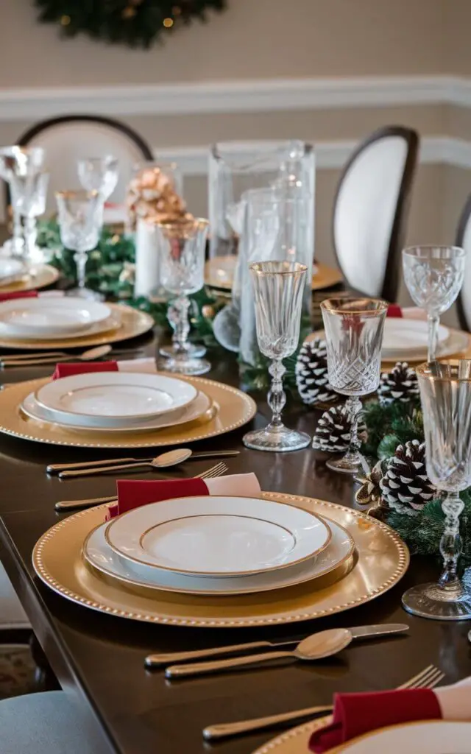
Query: Please, the length of the gold charger plate near x=225, y=610? A rough figure will do. Say it as you would aloud.
Result: Thirty-one centimetres
Query: What's the real length of the gold fork near x=295, y=715, longest dimension? A rough figure will do. Say it as you would aloud.
Result: Nineteen centimetres
Query: Depth reading at the gold charger plate near x=225, y=610? A rough figure will do. Say it as you would aloud.
Result: One hundred thirty-six centimetres
Query: Quick one: depth of the gold fork near x=295, y=715? A rough figure will do. Say it as you would aloud.
Result: One hundred twenty-three centimetres
Query: Please estimate the real-world length of the crystal wine glass near x=278, y=344, taking its longest visible dimension. A rough figure will do. Say it as you would aloud.
Result: Twenty-one centimetres
